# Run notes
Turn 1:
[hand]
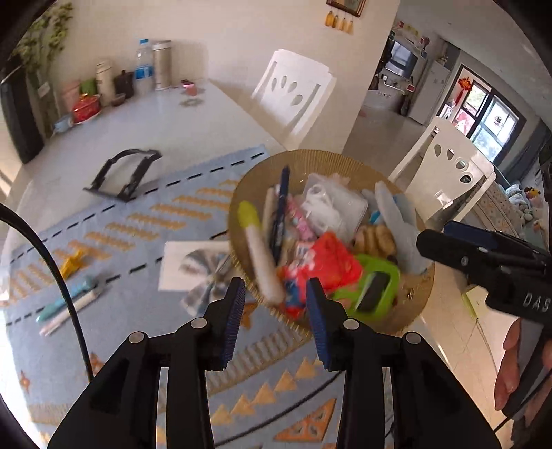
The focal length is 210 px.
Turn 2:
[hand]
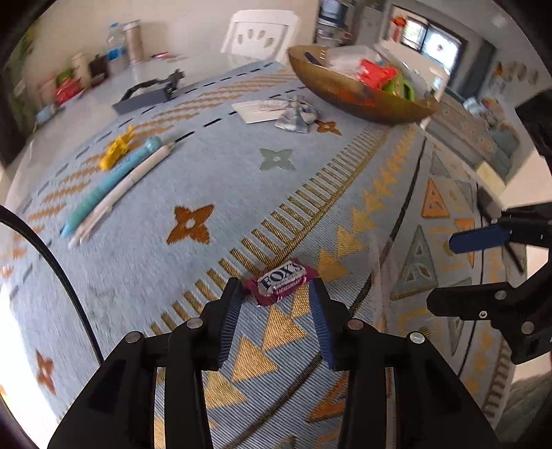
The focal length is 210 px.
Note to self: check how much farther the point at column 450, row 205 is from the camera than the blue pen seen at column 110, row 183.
4.0 centimetres
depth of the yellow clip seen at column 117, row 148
17.4 centimetres
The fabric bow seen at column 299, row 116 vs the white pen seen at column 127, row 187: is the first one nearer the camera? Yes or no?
no
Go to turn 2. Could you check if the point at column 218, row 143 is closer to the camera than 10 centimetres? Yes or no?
no
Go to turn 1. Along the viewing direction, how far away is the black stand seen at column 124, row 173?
31.4 centimetres
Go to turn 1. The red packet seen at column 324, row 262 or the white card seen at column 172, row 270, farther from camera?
the white card
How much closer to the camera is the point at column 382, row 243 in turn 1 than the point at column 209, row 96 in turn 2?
7.1 centimetres
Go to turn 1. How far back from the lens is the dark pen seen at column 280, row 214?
24.3 centimetres
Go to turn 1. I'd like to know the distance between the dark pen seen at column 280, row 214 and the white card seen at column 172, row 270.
14.6 centimetres
